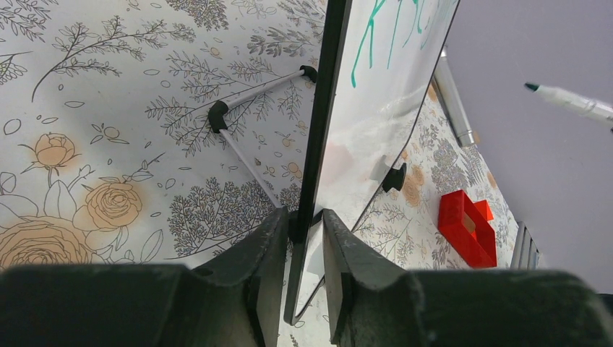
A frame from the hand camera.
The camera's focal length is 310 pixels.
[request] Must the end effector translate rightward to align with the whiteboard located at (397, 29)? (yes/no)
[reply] yes
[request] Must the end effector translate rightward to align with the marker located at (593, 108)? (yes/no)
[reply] yes
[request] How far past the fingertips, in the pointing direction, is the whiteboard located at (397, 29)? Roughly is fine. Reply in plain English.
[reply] The fingertips would draw level with the whiteboard located at (397, 29) after a forward move of 7 centimeters.
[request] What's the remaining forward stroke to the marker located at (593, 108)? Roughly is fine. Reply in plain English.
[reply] For the fingertips to be even with the marker located at (593, 108), the arm must advance 5 centimeters.
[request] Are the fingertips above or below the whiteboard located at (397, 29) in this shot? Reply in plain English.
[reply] In the shot, the fingertips are below the whiteboard located at (397, 29).
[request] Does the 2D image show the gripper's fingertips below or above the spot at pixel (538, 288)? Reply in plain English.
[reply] The gripper's fingertips appear above the spot at pixel (538, 288) in the 2D image.
